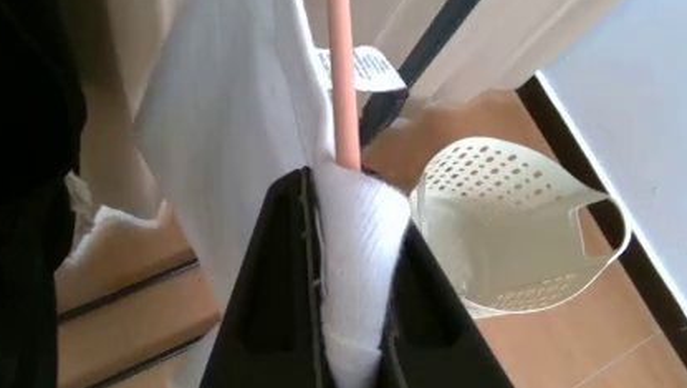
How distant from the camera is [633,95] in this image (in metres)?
1.37

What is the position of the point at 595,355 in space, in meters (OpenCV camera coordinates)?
(0.640, 0.416, 1.428)

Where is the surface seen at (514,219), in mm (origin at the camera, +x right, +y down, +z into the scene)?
(401, 62, 1325)

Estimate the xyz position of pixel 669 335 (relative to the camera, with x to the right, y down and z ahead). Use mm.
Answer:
(857, 377, 1491)

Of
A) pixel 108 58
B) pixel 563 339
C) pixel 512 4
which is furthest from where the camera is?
pixel 563 339

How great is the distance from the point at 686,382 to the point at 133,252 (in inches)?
56.66

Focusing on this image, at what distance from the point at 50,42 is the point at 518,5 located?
976mm

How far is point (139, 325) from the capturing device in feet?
3.61

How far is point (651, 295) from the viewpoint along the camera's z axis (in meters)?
1.50

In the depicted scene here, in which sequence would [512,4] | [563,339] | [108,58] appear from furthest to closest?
1. [563,339]
2. [512,4]
3. [108,58]

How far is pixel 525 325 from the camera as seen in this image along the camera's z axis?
55.27 inches

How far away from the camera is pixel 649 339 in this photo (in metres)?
1.49

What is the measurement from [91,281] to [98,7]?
76.6 cm

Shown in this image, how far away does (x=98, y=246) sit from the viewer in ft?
3.73

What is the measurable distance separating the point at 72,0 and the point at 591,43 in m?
1.28

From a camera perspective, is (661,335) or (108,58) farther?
(661,335)

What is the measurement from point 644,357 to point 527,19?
0.94 m

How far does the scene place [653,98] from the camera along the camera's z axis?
1332mm

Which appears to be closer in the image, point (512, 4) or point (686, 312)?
point (512, 4)

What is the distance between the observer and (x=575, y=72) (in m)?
1.48

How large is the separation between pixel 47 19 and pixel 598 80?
1.41 meters

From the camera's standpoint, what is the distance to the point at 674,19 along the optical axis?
4.037 feet

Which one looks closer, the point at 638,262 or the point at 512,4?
the point at 512,4
